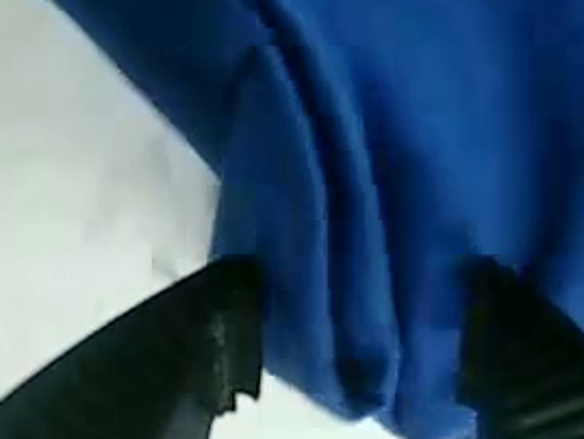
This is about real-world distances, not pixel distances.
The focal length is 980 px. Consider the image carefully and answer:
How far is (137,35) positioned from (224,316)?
42 mm

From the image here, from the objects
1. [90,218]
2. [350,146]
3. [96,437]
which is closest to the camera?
[96,437]

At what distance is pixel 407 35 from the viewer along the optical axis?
0.13 meters

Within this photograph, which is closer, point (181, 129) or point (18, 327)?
point (181, 129)

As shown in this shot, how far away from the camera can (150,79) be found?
0.460 feet

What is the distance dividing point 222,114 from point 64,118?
0.088 feet

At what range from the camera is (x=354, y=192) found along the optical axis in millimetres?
130

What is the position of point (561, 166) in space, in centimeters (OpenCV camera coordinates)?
(3.6, -0.7, 13.2)

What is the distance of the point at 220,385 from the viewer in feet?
0.41

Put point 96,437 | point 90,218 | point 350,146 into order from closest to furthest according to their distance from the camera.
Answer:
point 96,437 → point 350,146 → point 90,218

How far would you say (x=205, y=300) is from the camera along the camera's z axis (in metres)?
0.12

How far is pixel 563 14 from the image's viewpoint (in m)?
0.12

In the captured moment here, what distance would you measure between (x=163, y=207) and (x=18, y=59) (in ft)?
0.10

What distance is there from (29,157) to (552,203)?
79 mm

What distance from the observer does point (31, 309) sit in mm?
169

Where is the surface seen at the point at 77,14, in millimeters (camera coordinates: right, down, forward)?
(-30, -29, 137)

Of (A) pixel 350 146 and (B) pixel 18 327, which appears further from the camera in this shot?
(B) pixel 18 327

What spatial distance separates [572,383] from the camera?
106 millimetres

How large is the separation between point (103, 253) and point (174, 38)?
0.142 feet

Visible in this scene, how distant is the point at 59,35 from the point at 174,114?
20 millimetres

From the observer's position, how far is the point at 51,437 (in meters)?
0.10

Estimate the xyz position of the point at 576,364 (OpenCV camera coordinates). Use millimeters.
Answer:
(31, 16, 109)
